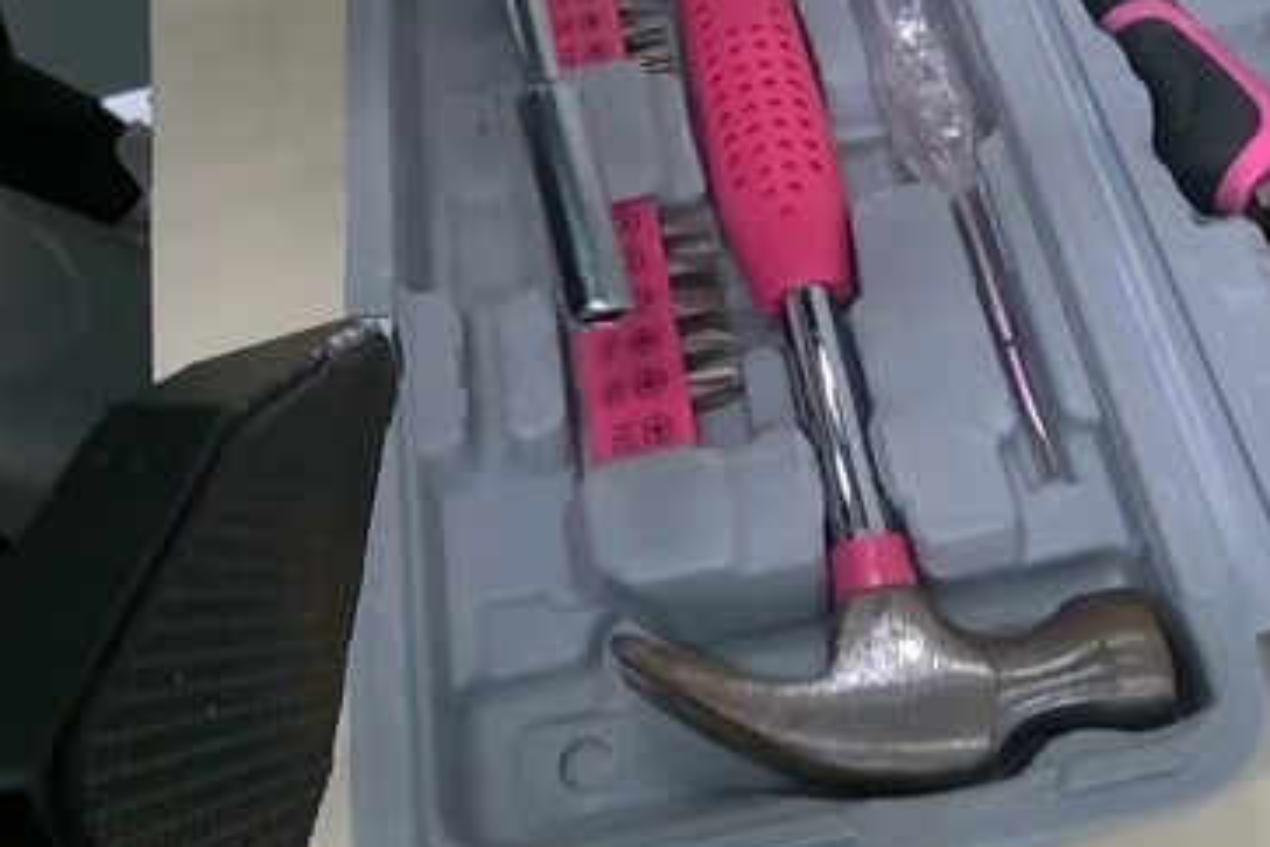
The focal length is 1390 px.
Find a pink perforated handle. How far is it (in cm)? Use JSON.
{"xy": [760, 106], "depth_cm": 23.5}
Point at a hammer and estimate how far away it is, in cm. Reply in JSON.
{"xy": [921, 701], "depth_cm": 18.2}
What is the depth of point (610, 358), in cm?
21.4
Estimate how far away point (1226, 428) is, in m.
0.198
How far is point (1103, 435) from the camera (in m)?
0.200
